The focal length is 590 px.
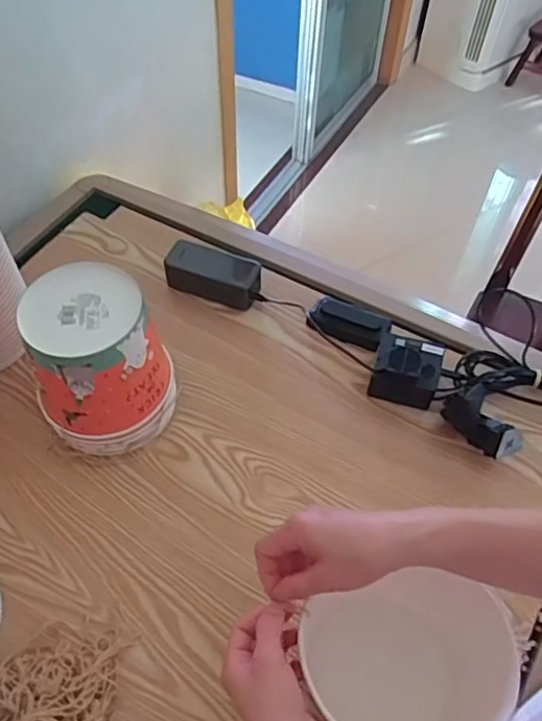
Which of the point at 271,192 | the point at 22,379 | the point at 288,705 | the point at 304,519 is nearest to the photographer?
the point at 288,705

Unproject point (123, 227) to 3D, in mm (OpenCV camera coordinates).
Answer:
(-233, -207, 930)

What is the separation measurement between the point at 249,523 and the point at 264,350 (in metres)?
0.24

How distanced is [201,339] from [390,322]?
25.2 cm

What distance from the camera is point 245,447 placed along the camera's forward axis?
707mm

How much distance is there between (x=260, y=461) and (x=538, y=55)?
2.48 metres

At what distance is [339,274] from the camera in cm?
88.9

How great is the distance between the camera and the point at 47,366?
57.3 cm

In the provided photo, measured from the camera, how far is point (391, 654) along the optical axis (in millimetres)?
578

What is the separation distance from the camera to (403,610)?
59.3 cm

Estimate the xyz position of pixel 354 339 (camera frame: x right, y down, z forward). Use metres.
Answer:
(0.108, -0.025, 0.797)

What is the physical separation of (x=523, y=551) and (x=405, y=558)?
0.08m

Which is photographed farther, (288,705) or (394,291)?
(394,291)

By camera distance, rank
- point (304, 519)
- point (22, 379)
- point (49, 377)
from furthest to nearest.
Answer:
point (22, 379) → point (49, 377) → point (304, 519)

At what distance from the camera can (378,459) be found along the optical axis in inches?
27.86

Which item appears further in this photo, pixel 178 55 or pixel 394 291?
pixel 178 55

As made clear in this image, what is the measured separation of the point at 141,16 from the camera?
52.99 inches

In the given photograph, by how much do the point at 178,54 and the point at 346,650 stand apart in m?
1.36

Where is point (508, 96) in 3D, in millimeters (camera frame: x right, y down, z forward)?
(952, -1065, 2580)

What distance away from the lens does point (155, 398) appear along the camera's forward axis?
66.9 centimetres

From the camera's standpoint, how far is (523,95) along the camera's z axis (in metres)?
2.58

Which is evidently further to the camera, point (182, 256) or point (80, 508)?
point (182, 256)

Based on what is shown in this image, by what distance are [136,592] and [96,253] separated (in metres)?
0.51
